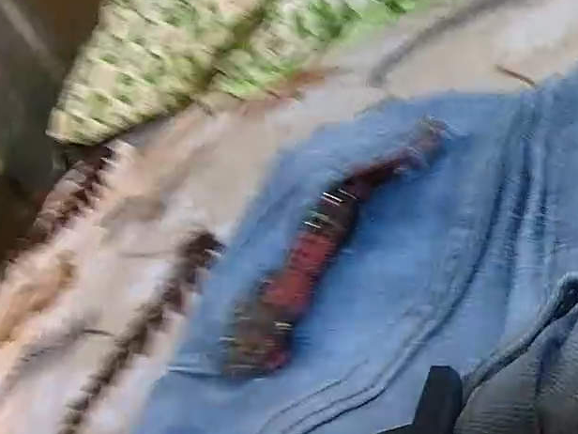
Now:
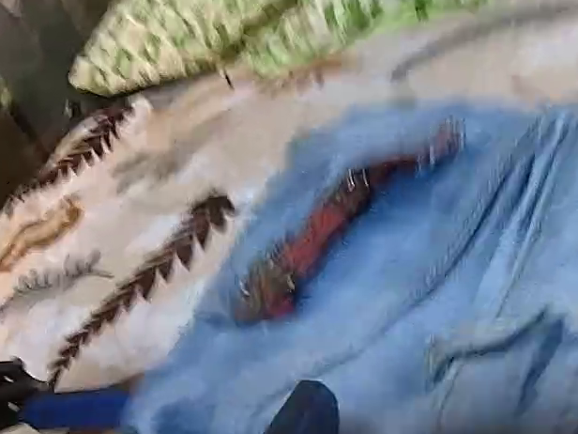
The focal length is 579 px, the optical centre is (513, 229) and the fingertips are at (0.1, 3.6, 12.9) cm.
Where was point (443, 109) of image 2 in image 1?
[426, 106]
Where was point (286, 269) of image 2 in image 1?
[274, 308]
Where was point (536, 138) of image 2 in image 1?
[528, 118]
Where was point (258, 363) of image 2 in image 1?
[264, 418]
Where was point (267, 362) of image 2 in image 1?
[274, 416]
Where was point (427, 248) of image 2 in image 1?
[432, 264]
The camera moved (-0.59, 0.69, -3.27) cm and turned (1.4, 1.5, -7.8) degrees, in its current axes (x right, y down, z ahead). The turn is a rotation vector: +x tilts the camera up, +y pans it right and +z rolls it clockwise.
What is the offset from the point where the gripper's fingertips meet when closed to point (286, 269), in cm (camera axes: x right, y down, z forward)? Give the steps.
In image 1: (274, 308)
Lens distortion: too large to triangulate
Depth ~ 19.4 cm
Right of the camera ~ -8.1 cm
Down from the camera ~ 1.4 cm
Offset = (right, down, depth) - fingertips = (-8.1, 1.4, 19.4) - (0.1, 3.6, 12.9) = (-8.2, -2.2, 6.5) cm
Between the fingers? no
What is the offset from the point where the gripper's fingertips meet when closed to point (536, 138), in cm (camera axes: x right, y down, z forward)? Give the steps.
In image 1: (528, 118)
Lens distortion: small
Corrected for the turn = (528, 118) rotated by (-1.4, -1.5, 7.8) degrees = (527, 135)
Shift in x = 527 - 536 = -9 px, too small to triangulate
Depth ~ 22.3 cm
Right of the camera = (x - centre x) * depth / focal length = (536 - 513) * 22.3 / 579 = 0.9 cm
Down from the camera = (y - centre y) * depth / focal length = (138 - 229) * 22.3 / 579 = -3.5 cm
Offset = (right, down, depth) - fingertips = (0.9, -3.5, 22.3) - (0.1, 3.6, 12.9) = (0.8, -7.1, 9.4) cm
Between the fingers? no
